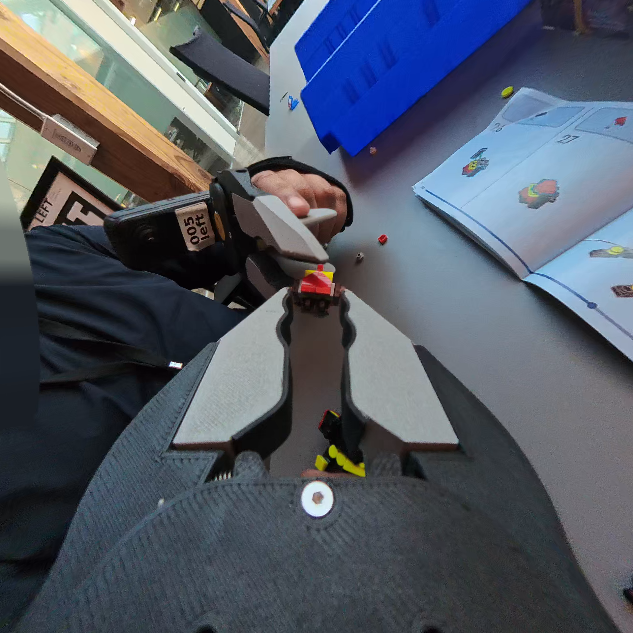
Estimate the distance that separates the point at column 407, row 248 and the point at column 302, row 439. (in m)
0.192 m
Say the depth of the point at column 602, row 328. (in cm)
12.5 cm
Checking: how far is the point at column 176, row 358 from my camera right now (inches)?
13.6 in
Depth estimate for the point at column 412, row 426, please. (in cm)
6.8 cm
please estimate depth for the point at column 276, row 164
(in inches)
9.0 in
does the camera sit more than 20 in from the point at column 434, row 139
Nope
